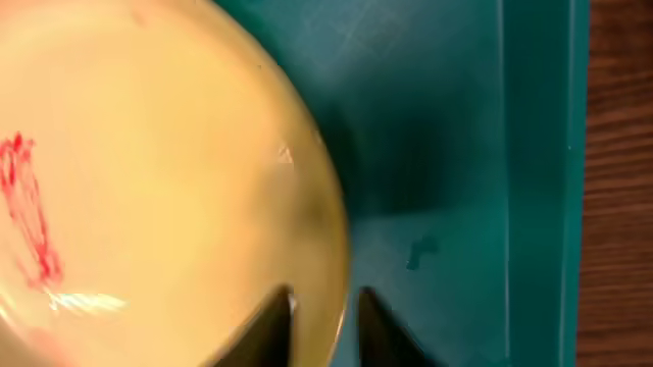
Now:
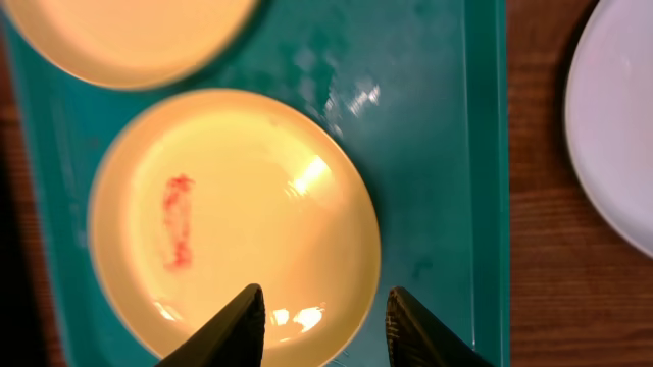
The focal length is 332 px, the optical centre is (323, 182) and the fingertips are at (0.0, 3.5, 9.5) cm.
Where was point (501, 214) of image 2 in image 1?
[569, 153]
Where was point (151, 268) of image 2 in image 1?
[10, 288]
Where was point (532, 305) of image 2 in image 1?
[604, 300]
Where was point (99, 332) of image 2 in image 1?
out of view
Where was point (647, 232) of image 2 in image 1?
out of view
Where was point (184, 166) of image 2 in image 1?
[16, 121]
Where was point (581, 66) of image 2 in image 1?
out of view
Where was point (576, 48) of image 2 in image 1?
out of view
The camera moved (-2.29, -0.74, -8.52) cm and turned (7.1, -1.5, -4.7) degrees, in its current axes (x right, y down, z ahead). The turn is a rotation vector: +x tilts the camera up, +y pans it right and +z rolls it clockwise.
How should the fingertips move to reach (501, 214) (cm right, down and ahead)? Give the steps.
Match in image 1: (569, 153)
Lens distortion: small
Corrected for the turn = (569, 153) rotated by (-7.1, 1.5, 4.7) degrees = (583, 215)
Disparity in x = 583 - 501 = 82 px
Pixels from centre = 583 - 323 = 260 px
Depth = (focal length * move right - pixels from centre * move ahead) / disparity = (332 * (-2.29) - 260 * (-8.52)) / 82 = (-760.28 - (-2215.2)) / 82 = 1454.92 / 82 = 17.7 cm
Right of the camera = (x - centre x) * depth / focal length = (501 - 323) * 17.7 / 332 = 9.5 cm
Down from the camera = (y - centre y) * depth / focal length = (214 - 182) * 17.7 / 332 = 1.7 cm
From the fingertips = (right, down, depth) - fingertips = (9.5, 1.7, 17.7) - (0.0, 3.5, 9.5) = (9.5, -1.8, 8.2) cm
Between the fingers? no
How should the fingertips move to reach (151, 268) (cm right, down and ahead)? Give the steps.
Match in image 1: (10, 288)
Lens distortion: small
Corrected for the turn = (10, 288) rotated by (-7.1, 1.5, 4.7) degrees = (4, 305)
Disparity in x = 4 - 151 = -147 px
Pixels from centre = 4 - 323 = -319 px
Depth = (focal length * move right - pixels from centre * move ahead) / disparity = (332 * (-2.29) - (-319) * (-8.52)) / (-147) = (-760.28 - 2717.88) / (-147) = -3478.16 / (-147) = 23.7 cm
Right of the camera = (x - centre x) * depth / focal length = (151 - 323) * 23.7 / 332 = -12.3 cm
Down from the camera = (y - centre y) * depth / focal length = (268 - 182) * 23.7 / 332 = 6.1 cm
From the fingertips = (right, down, depth) - fingertips = (-12.3, 6.1, 23.7) - (0.0, 3.5, 9.5) = (-12.3, 2.6, 14.2) cm
Between the fingers? no
